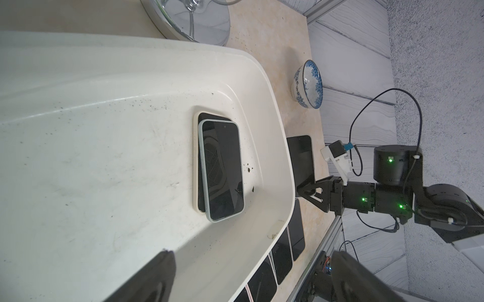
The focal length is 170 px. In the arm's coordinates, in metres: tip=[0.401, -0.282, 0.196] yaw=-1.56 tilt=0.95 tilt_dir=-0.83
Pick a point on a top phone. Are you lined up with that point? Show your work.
Top phone: pixel (222, 170)
Where the gripper would land if it went straight down: (148, 211)
Error right in the image ≈ 0.100 m
Error up in the image ≈ 0.051 m
Image right, in the arm's axes = (cos(yaw), sin(yaw)) = (cos(-1.56), sin(-1.56)) = (0.011, -1.000)
Image up, in the arm's axes = (-sin(yaw), cos(yaw)) = (1.000, 0.011)
Move = error right × image right + error up × image up = 0.100 × (0.011, -1.000) + 0.051 × (1.000, 0.011) = (0.052, -0.099) m
Target = tip + move = (0.401, -0.282) + (0.052, -0.099) = (0.453, -0.381) m
Length of the move = √(0.052² + (-0.099)²) = 0.112 m
Lined up (within 0.02 m)? 0.112 ≥ 0.02, so no
